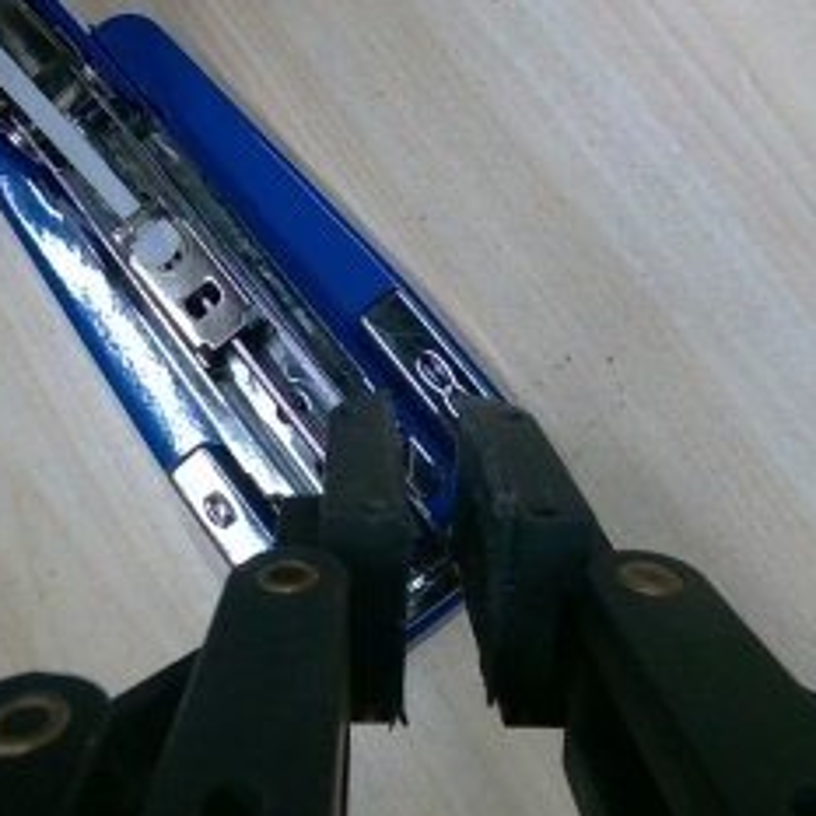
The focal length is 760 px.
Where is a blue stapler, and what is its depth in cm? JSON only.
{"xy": [243, 316], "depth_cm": 13.4}
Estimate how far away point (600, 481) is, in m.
0.14
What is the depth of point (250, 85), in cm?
15.9
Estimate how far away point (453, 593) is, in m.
0.12
